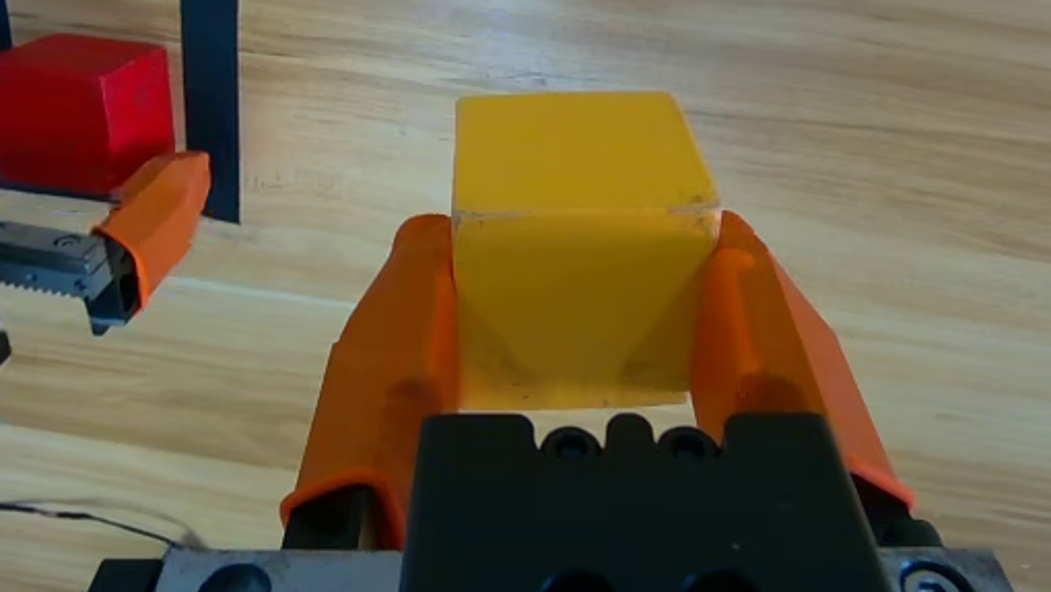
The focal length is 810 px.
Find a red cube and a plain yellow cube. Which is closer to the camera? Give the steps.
Red cube: at (77, 106), depth ≈ 24.4 cm
Plain yellow cube: at (586, 209), depth ≈ 12.3 cm
Comparison: 12.3 < 24.4
Closer to the camera: plain yellow cube
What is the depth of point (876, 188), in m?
0.280
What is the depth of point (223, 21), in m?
0.273
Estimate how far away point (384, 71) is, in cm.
27.6
